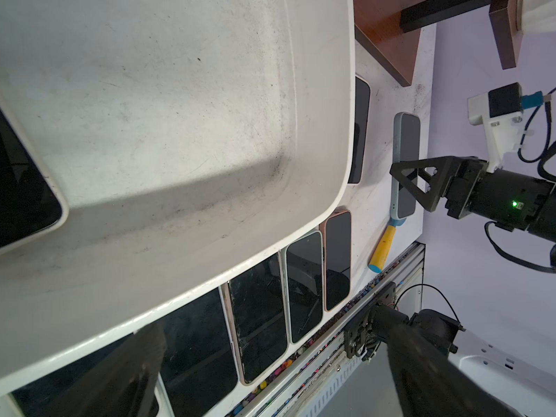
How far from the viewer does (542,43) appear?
0.439 metres

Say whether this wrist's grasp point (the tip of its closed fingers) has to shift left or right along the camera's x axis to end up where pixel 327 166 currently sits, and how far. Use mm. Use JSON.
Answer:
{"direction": "right", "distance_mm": 52}

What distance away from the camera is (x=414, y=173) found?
37.0 cm

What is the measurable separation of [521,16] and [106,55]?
452 mm

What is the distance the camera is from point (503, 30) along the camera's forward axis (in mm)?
280

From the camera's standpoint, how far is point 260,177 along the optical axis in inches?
10.43

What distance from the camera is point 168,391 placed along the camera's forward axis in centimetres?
22.6

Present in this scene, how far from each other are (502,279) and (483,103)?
1.672ft

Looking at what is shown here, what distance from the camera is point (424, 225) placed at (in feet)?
2.221

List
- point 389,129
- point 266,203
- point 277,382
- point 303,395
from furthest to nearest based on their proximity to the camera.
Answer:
1. point 389,129
2. point 303,395
3. point 277,382
4. point 266,203

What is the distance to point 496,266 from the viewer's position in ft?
1.908

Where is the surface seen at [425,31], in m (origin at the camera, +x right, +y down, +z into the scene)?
(0.320, -0.358, 0.498)

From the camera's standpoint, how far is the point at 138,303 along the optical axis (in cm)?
13.6

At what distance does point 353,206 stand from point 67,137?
375mm

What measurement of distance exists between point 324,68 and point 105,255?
0.805 ft

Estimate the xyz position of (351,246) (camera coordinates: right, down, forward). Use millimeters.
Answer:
(128, 62, 411)

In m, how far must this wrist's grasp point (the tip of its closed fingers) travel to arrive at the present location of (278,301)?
0.222

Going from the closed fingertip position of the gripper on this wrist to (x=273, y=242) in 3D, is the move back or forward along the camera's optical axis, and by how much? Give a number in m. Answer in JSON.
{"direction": "forward", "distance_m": 0.093}

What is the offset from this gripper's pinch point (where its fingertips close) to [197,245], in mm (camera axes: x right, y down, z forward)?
(-66, -21, 97)

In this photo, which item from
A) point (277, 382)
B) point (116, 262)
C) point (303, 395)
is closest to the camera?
point (116, 262)

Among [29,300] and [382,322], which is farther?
[382,322]

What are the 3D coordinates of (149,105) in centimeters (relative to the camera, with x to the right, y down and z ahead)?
(-10.1, -7.6, 18.4)

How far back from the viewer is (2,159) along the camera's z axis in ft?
0.444

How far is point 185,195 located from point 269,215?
0.259 feet

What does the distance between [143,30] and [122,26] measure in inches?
0.54

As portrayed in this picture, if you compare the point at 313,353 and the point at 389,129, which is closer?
the point at 313,353
